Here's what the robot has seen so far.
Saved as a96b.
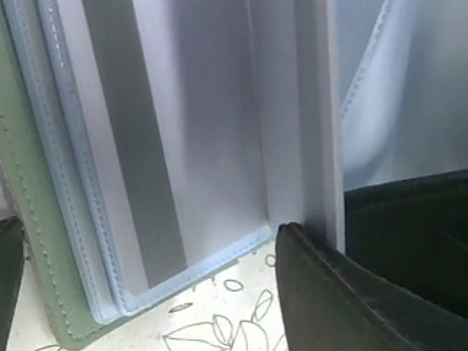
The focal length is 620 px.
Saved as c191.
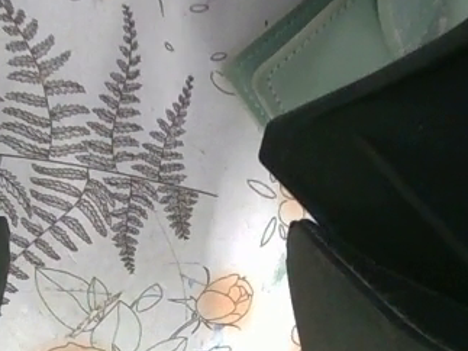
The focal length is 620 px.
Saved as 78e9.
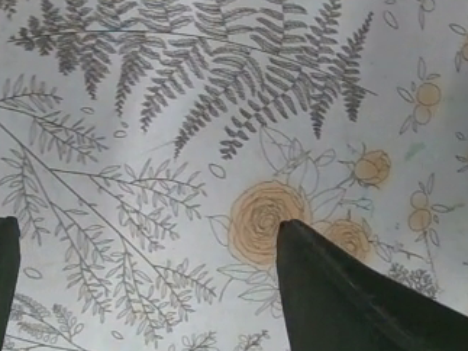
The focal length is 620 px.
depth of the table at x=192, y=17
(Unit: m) It's about 0.258 metres away.
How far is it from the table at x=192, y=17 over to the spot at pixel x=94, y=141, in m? The distance is about 0.065 metres.
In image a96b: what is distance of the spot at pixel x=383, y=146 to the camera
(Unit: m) Somewhere near 0.164 metres.
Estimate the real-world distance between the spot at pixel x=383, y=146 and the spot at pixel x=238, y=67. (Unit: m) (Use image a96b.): Around 0.042 metres.
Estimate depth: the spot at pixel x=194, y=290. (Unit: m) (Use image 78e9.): 0.281 metres, roughly.
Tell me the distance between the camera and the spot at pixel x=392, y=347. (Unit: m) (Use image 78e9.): That's 0.084 metres.
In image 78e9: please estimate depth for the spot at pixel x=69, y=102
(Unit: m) Roughly 0.245 metres from the viewpoint.
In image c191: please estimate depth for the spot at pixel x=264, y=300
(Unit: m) 0.206 metres.
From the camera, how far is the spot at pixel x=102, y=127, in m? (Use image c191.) 0.178 metres or so.
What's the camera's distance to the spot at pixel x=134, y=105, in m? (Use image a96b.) Roughly 0.147 metres from the viewpoint.
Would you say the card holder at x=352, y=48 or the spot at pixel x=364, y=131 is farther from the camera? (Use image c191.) The card holder at x=352, y=48 is the more distant one.
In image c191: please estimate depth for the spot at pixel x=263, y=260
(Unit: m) 0.204 metres.
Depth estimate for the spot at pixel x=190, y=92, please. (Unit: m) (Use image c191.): Roughly 0.187 metres from the viewpoint.
